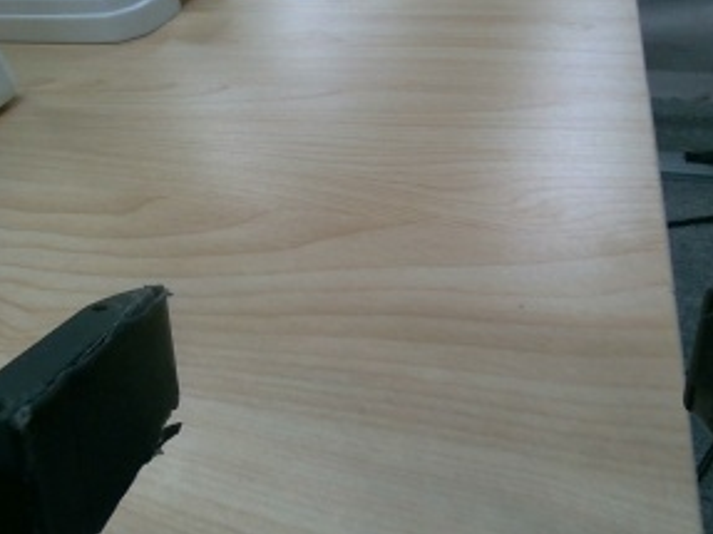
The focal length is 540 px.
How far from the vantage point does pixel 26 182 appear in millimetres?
256

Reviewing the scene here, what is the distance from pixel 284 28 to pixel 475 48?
12.7cm

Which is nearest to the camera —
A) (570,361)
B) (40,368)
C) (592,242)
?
(40,368)

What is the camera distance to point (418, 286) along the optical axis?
17.8 centimetres

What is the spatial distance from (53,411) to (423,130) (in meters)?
0.208

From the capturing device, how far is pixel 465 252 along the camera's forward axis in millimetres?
187

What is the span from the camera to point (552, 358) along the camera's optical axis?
0.151 metres

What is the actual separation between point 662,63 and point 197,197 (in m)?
1.665

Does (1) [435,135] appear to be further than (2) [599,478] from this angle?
Yes

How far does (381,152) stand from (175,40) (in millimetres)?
201

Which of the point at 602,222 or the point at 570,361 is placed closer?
the point at 570,361

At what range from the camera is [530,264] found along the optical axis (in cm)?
17.8

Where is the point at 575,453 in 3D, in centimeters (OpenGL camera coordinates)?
(5.5, -4.7, -13.1)

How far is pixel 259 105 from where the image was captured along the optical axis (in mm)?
281

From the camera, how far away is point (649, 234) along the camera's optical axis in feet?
0.592

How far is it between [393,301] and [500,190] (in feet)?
0.227

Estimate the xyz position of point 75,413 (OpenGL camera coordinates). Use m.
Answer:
(-0.034, -0.018, -0.067)

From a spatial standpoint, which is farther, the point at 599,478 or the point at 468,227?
the point at 468,227

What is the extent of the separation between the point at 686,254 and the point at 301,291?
1.020 meters

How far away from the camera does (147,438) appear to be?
83 mm

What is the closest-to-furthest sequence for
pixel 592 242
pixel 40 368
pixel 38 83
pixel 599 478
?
1. pixel 40 368
2. pixel 599 478
3. pixel 592 242
4. pixel 38 83

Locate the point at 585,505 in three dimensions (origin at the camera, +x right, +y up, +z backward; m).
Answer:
(0.054, -0.056, -0.122)

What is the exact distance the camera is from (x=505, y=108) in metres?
0.250
